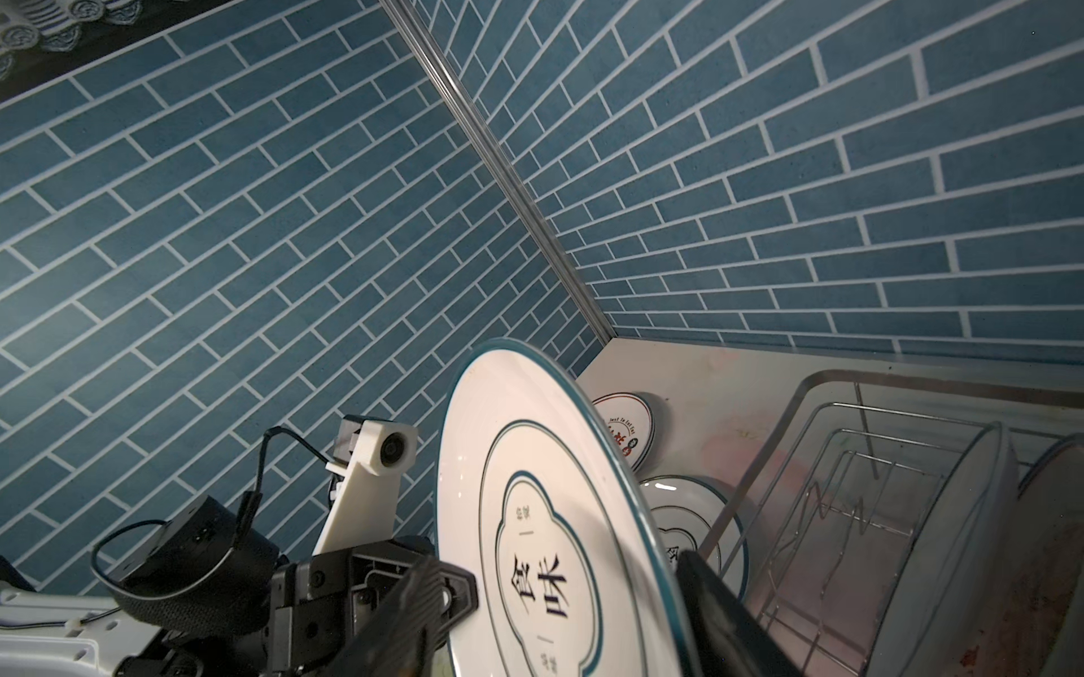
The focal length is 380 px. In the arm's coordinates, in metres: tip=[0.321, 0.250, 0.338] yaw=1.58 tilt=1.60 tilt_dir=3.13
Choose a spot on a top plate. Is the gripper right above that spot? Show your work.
Top plate: at (543, 523)
Where the gripper would land: (606, 638)
Gap right in the picture ≈ -0.013 m
Gap up in the picture ≈ 0.034 m
Picture right, in the arm's axes = (cos(yaw), sin(yaw)) = (cos(1.58), sin(1.58)) = (-0.009, 1.000)
Picture up, in the arm's axes = (-sin(yaw), cos(yaw)) = (-1.000, -0.009)
Move = gap right × picture right + gap up × picture up = -0.013 × (-0.009, 1.000) + 0.034 × (-1.000, -0.009) = (-0.034, -0.013) m
Target = tip + move = (0.321, 0.250) + (-0.034, -0.013) = (0.287, 0.237) m
Distance to move = √((-0.034)² + (-0.013)²) = 0.036 m
Lined up (within 0.02 m)? 0.036 ≥ 0.02, so no
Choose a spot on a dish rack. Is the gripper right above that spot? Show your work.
Dish rack: at (864, 469)
Where the gripper would land: (606, 638)
Gap right in the picture ≈ 0.177 m
Gap up in the picture ≈ 0.238 m
Picture right, in the arm's axes = (cos(yaw), sin(yaw)) = (cos(1.58), sin(1.58)) = (-0.009, 1.000)
Picture up, in the arm's axes = (-sin(yaw), cos(yaw)) = (-1.000, -0.009)
Move = gap right × picture right + gap up × picture up = 0.177 × (-0.009, 1.000) + 0.238 × (-1.000, -0.009) = (-0.240, 0.175) m
Target = tip + move = (0.321, 0.250) + (-0.240, 0.175) = (0.081, 0.425) m
Distance to move = √((-0.240)² + 0.175²) = 0.297 m
Lined up (within 0.02 m)? 0.297 ≥ 0.02, so no
